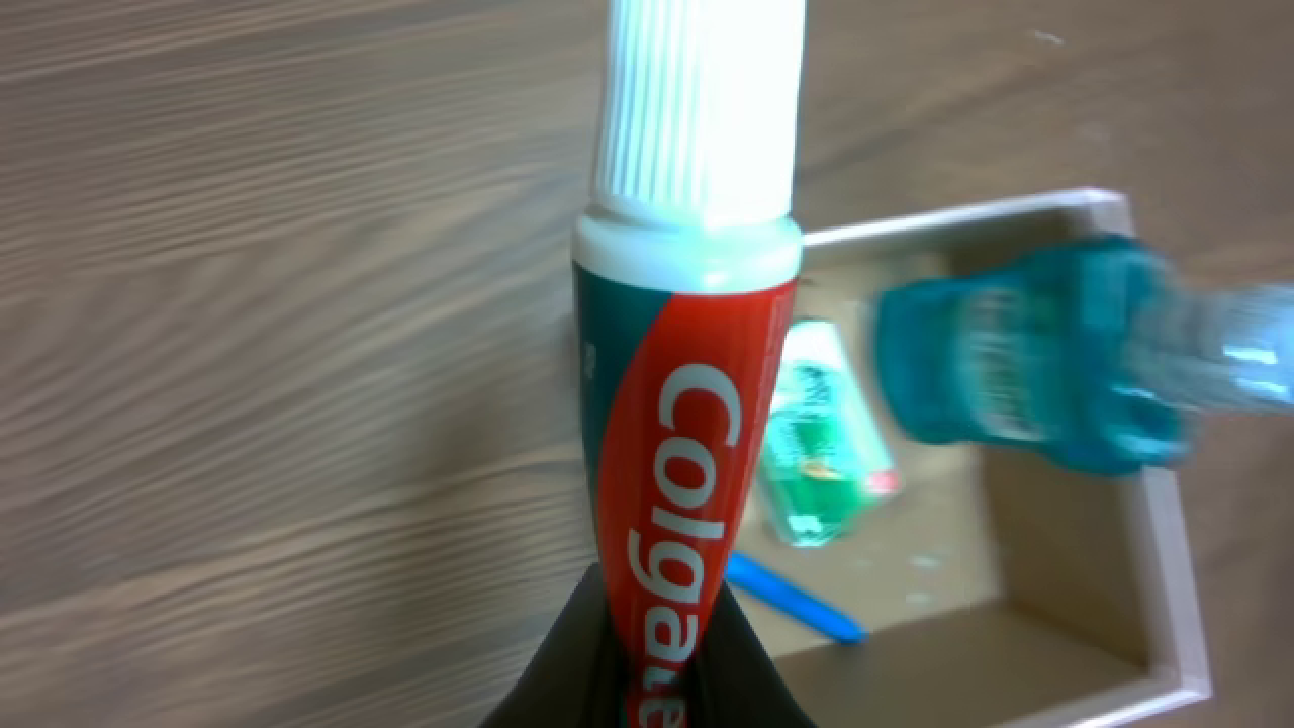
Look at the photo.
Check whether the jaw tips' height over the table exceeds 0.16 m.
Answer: yes
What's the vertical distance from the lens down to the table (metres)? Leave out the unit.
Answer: 0.305
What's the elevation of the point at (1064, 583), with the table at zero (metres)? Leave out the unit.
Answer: 0.047
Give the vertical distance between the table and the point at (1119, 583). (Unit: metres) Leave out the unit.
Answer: 0.078
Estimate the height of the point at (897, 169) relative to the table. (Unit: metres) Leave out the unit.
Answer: 0.000
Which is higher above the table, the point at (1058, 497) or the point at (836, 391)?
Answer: point at (1058, 497)
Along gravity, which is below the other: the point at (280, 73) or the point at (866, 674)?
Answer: point at (280, 73)
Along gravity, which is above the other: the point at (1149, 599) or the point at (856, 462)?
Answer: point at (1149, 599)
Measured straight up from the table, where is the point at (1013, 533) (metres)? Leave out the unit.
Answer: 0.019
